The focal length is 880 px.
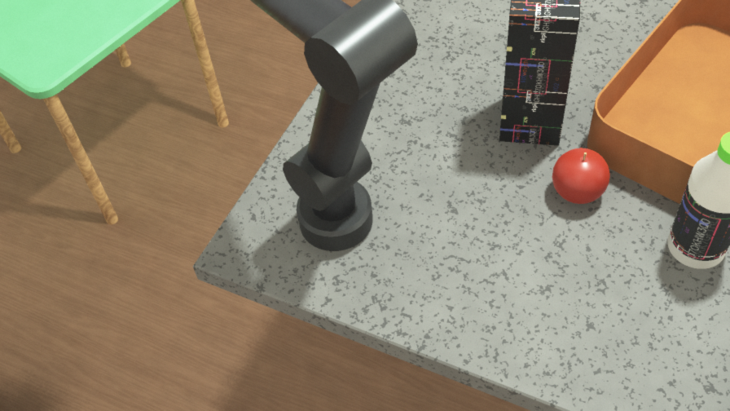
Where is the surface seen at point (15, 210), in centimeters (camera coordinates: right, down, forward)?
(-85.2, 1.3, 214.6)

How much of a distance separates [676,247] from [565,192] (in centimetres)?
12.5

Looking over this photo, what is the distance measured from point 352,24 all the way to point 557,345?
388 mm

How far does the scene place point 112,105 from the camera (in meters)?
2.34

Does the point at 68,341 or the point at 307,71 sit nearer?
the point at 68,341

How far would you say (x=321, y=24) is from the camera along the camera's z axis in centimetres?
70.7

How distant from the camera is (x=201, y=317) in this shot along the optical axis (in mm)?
1929

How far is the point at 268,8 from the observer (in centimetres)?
78.4

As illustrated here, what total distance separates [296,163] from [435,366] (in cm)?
24.3

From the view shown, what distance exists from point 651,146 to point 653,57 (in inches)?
8.06

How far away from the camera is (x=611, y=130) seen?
3.102 ft

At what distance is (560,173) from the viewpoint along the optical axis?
93.5 centimetres

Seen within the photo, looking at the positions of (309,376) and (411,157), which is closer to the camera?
(411,157)

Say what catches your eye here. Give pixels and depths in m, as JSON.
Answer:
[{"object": "box", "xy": [538, 69], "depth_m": 0.924}]

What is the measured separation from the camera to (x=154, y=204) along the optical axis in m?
2.13

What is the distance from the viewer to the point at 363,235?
94.5 cm

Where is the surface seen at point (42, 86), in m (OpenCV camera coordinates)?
(-0.634, -0.233, 1.736)

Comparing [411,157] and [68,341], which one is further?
[68,341]
